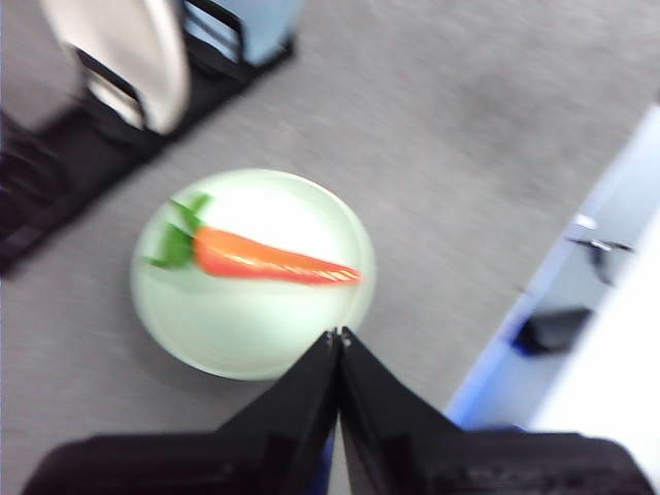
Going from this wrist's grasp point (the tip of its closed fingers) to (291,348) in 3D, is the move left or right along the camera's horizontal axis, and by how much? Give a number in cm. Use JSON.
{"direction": "left", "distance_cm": 3.8}

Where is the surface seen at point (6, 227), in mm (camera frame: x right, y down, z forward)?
(-300, -19, 427)

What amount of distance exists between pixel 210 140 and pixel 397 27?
0.289m

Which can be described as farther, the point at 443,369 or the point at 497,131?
the point at 497,131

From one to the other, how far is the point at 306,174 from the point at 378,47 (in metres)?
0.216

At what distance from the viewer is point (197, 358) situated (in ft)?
1.266

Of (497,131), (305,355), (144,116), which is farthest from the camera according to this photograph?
(497,131)

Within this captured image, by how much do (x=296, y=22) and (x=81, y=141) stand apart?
303 mm

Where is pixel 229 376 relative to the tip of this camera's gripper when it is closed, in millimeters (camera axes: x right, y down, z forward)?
(-86, 76, 243)

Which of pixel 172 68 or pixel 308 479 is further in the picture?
pixel 172 68

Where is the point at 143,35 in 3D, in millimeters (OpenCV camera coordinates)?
(-178, -196, 433)

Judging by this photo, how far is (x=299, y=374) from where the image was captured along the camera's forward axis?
0.100 meters

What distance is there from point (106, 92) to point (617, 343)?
21.98 inches

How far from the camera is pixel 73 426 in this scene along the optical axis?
0.364 m

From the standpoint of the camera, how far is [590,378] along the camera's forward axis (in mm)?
385

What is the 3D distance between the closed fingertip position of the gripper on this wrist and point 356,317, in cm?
27.5

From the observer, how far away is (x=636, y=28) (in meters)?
0.610

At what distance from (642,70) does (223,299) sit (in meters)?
0.560

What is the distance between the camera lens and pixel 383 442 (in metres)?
0.072

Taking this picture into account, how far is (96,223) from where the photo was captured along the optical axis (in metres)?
0.458

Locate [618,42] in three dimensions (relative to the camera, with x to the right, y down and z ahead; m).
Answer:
(0.355, -0.261, 0.595)

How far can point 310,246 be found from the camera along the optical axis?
43.6 centimetres

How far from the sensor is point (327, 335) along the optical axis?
0.123 m

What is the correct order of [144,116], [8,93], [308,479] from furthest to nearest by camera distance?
[8,93]
[144,116]
[308,479]

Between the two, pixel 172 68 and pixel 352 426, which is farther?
pixel 172 68

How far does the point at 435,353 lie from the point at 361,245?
116mm

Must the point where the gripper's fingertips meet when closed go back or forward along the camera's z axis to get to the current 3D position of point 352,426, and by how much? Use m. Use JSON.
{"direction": "back", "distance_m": 0.034}
